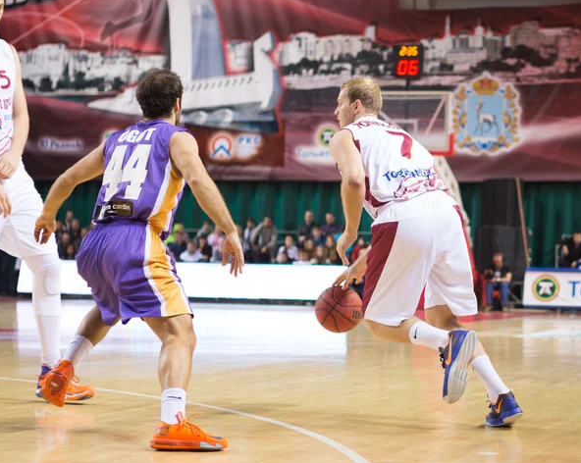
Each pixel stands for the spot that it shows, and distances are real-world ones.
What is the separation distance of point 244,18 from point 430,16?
170 inches

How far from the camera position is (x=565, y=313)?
17.5 metres

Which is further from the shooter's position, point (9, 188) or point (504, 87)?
point (504, 87)

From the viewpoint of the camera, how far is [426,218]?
5082 mm

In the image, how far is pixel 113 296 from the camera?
185 inches

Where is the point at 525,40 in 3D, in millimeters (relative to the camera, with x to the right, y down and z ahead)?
(5028, -4083, 20127)

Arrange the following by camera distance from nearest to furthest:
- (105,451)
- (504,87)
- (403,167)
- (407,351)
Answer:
(105,451)
(403,167)
(407,351)
(504,87)

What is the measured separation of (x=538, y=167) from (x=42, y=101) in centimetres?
1214

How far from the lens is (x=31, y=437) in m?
4.54

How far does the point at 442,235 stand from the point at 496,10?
649 inches

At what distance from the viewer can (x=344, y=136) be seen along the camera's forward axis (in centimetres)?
520

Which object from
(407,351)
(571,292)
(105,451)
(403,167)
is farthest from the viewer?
(571,292)

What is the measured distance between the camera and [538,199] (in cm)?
2159

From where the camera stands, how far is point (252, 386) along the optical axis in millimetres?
6601

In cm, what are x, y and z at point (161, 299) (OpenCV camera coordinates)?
(-61, 32, 443)

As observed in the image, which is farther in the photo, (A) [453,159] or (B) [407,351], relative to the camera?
(A) [453,159]

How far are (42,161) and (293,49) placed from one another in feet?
23.2

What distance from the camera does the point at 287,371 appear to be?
760 cm

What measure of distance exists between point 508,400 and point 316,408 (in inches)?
47.2

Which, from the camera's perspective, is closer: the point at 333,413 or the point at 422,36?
the point at 333,413

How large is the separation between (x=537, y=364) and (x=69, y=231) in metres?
15.2

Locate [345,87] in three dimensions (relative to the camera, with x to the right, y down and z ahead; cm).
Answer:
(32, -84, 550)

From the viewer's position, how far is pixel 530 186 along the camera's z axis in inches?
848
